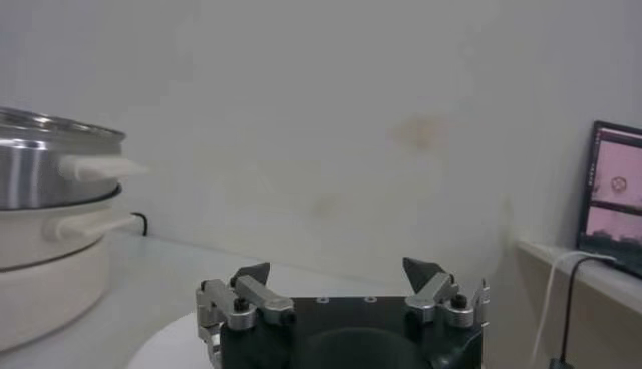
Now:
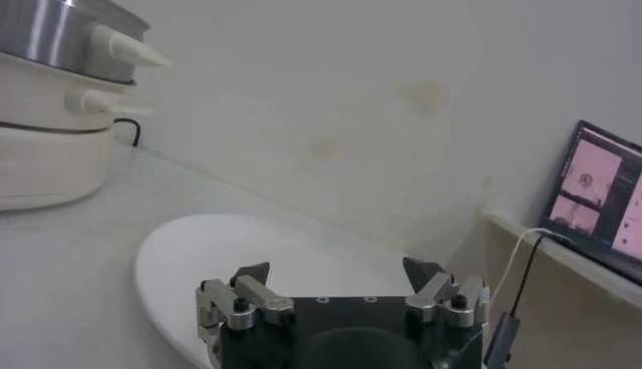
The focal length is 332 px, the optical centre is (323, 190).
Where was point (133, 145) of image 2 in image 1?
[143, 234]
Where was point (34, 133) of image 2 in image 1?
[16, 272]
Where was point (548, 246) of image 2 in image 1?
[587, 273]
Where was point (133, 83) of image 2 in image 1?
[119, 191]
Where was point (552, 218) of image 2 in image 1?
[589, 232]
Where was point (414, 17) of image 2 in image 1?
[391, 58]
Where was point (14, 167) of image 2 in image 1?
[0, 309]
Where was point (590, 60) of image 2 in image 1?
[589, 59]
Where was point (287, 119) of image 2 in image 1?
[284, 182]
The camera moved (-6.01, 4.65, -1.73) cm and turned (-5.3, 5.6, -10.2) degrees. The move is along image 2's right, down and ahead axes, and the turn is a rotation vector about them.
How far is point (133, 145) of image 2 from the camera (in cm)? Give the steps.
Match in image 1: (143, 234)
Lens distortion: small
With the camera's turn undone = (143, 234) rotated by (5.3, -5.6, 10.2) degrees = (97, 168)
Parallax in x = 97 − 133 = -36 px
Pixels from centre = 97 − 323 = -226 px
Depth = (focal length × move right − pixels from centre × move ahead) / parallax = (332 × (-6.01) − (-226) × (-1.73)) / (-36) = (-1995.32 − 390.98) / (-36) = -2386.3 / (-36) = 66.3 cm
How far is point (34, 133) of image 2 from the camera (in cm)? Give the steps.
Match in image 1: (16, 272)
Lens distortion: small
With the camera's turn undone = (16, 272) rotated by (5.3, -5.6, 10.2) degrees = (-54, 184)
Parallax in x = -54 − 34 = -88 px
Pixels from centre = -54 − 323 = -377 px
Depth = (focal length × move right − pixels from centre × move ahead) / parallax = (332 × (-6.01) − (-377) × (-1.73)) / (-88) = (-1995.32 − 652.21) / (-88) = -2647.53 / (-88) = 30.1 cm
